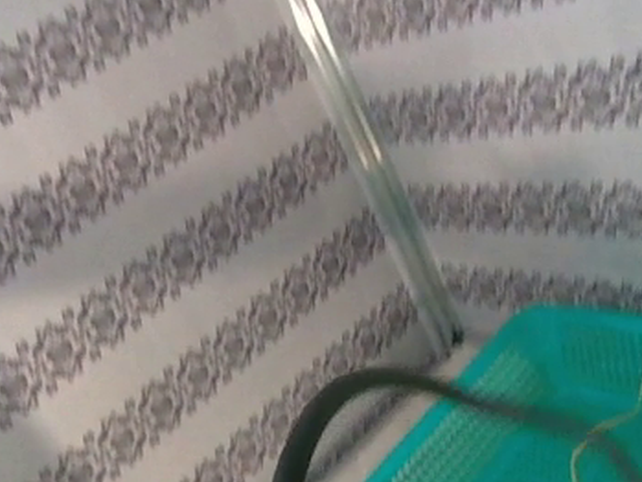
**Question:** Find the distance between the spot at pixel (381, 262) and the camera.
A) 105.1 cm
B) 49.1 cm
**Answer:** A) 105.1 cm

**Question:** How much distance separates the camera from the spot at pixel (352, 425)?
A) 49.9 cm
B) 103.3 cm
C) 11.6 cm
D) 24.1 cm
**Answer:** B) 103.3 cm

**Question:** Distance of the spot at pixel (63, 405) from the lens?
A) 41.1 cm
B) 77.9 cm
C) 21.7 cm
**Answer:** B) 77.9 cm

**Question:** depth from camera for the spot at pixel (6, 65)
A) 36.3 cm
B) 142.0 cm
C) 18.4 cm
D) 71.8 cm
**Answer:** D) 71.8 cm

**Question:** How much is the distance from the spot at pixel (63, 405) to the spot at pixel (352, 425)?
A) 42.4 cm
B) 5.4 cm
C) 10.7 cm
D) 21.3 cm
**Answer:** A) 42.4 cm

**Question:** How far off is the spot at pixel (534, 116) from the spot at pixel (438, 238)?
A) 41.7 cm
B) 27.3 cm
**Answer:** B) 27.3 cm

